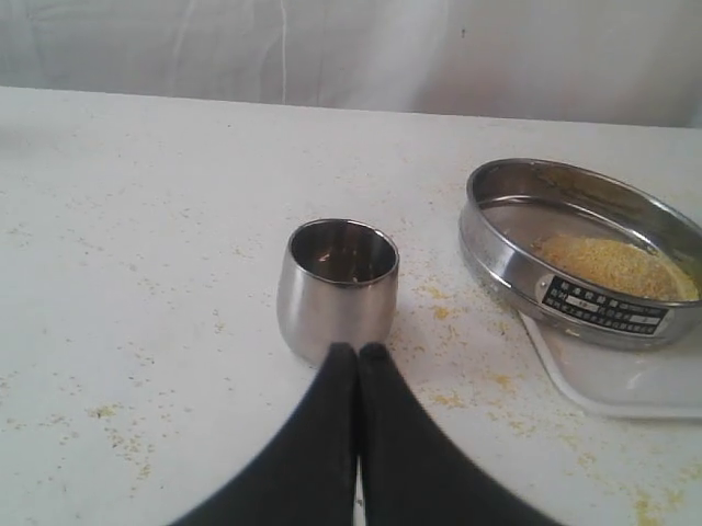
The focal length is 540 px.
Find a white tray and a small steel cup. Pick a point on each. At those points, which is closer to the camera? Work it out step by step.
White tray: at (654, 384), depth ≈ 36.0 cm
Small steel cup: at (337, 287), depth ≈ 28.7 cm
Depths: 28.7 < 36.0
Closer: small steel cup
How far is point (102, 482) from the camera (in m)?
0.252
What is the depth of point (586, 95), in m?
0.844
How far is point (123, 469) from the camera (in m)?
0.258
